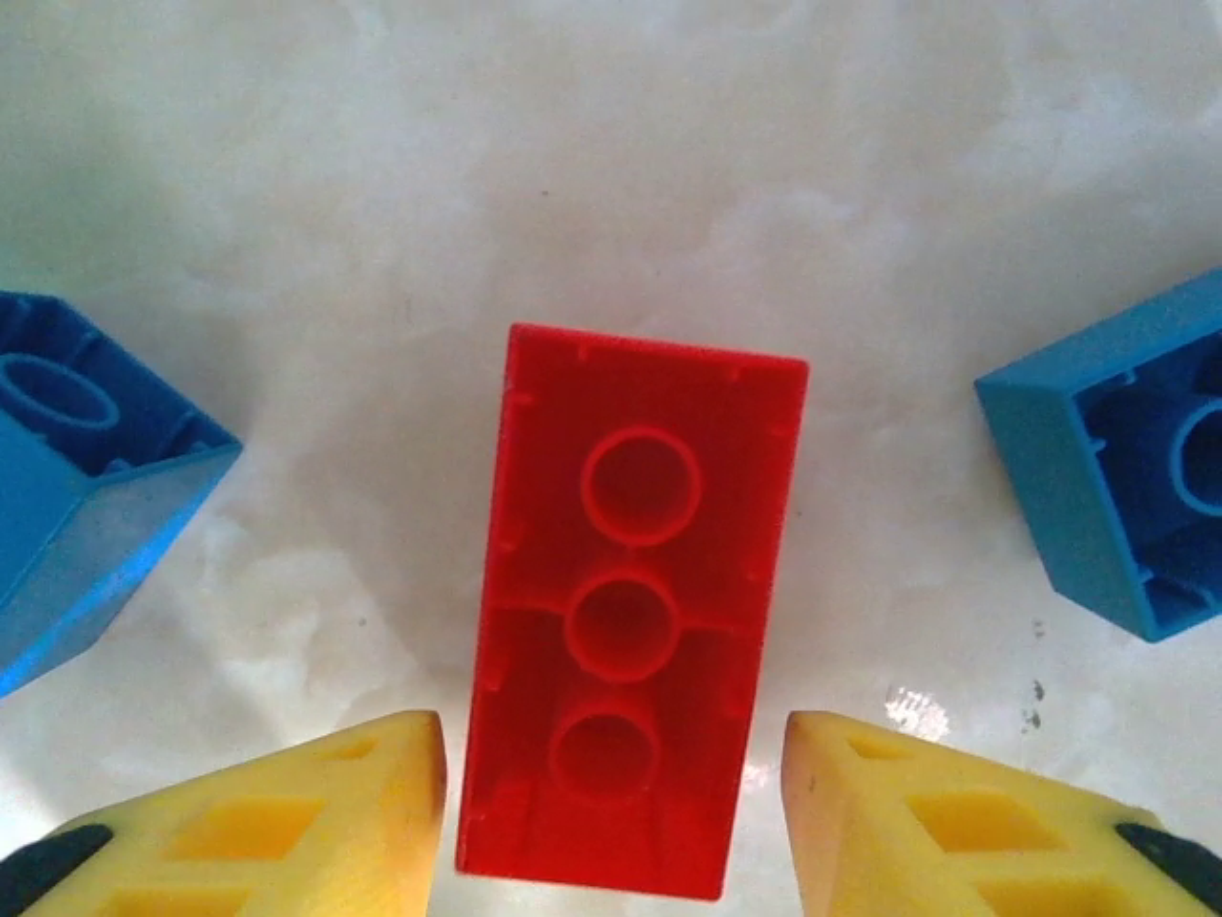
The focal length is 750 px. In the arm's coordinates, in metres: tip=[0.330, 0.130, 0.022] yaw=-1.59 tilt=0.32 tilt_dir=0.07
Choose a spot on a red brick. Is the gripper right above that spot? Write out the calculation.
Red brick: pixel (631, 612)
Where the gripper would land: (616, 750)
Offset right in the picture ≈ 0.002 m
Offset up in the picture ≈ 0.022 m
Picture right, in the arm's axes = (cos(yaw), sin(yaw)) = (cos(-1.59), sin(-1.59)) = (-0.019, -1.000)
Picture up, in the arm's axes = (-sin(yaw), cos(yaw)) = (1.000, -0.019)
Move = offset right × picture right + offset up × picture up = 0.002 × (-0.019, -1.000) + 0.022 × (1.000, -0.019) = (0.022, -0.002) m
New position = tip + move = (0.330, 0.130) + (0.022, -0.002) = (0.352, 0.128) m
Length of the move = √(0.022² + (-0.002)²) = 0.022 m
Lined up (within 0.02 m)? 0.022 ≥ 0.02, so no
